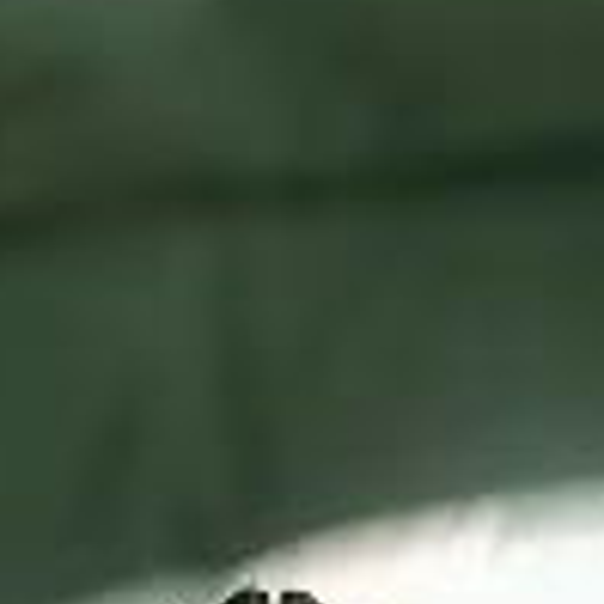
Q: Which one's nearer, the spot at (497,411) or the spot at (21,539)? Answer in JSON.
A: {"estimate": "spot at (21,539)"}
Q: Straight-line distance, the spot at (94,350) to the spot at (3,39) in centimeters? Answer in JSON.
A: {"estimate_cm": 6.2}
Q: Is the spot at (94,350) less than 14 cm out from the lens? Answer in JSON.
A: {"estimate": false}
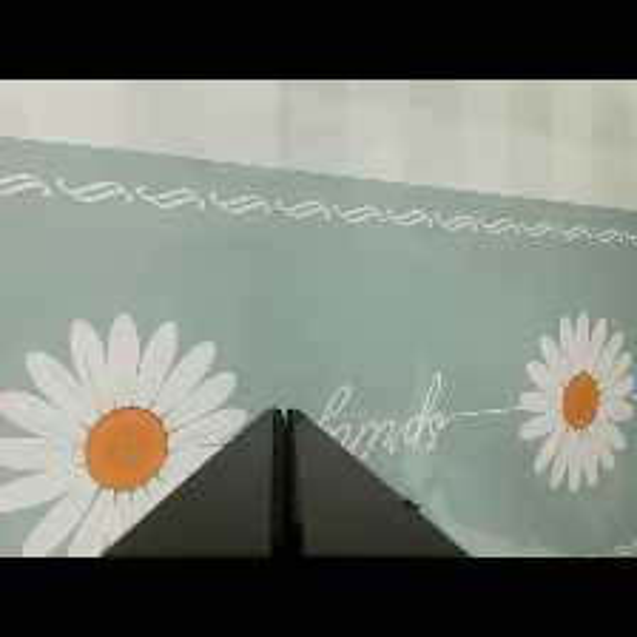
Q: Which one's nearer, the spot at (18,243) or the spot at (413,231)? Answer in JSON.
A: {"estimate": "spot at (18,243)"}
Q: Straight-line distance, the spot at (413,231) to the spot at (467,499) in centimeters? Answer in JSON.
A: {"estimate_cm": 16.7}
Q: Is the spot at (169,427) less than 22 cm out from the lens? Answer in JSON.
A: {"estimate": false}
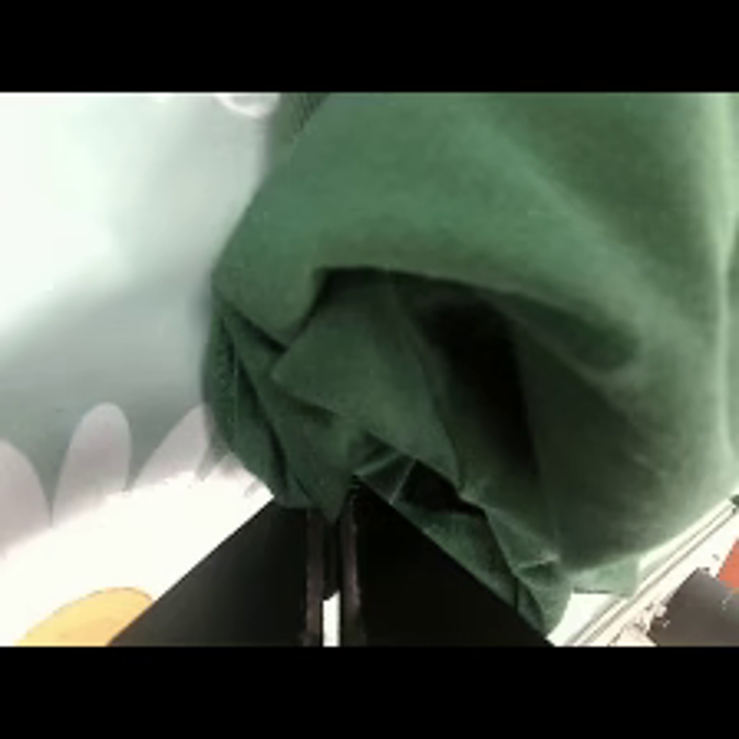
Q: Which one's nearer, the spot at (41,447) or the spot at (199,463)? Answer in JSON.
A: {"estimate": "spot at (41,447)"}
Q: Straight-line distance, the spot at (54,344) to the spot at (681,595) in centimeters? Answer in JSON.
A: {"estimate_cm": 63.5}
Q: Is the spot at (245,420) less than 10 cm out from the lens? Answer in JSON.
A: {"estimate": false}
